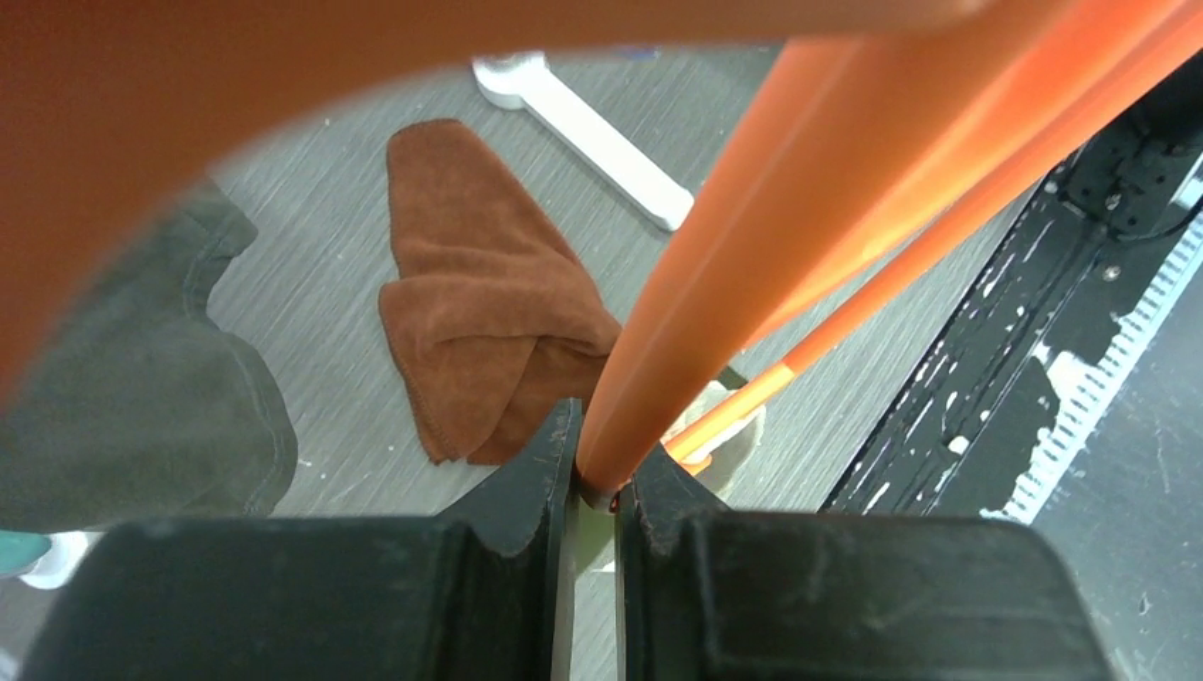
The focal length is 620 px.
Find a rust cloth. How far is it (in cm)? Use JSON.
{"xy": [498, 322], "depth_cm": 41.4}
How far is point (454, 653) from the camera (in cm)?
4.1
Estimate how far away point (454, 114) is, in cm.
49.1
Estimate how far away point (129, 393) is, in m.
0.195
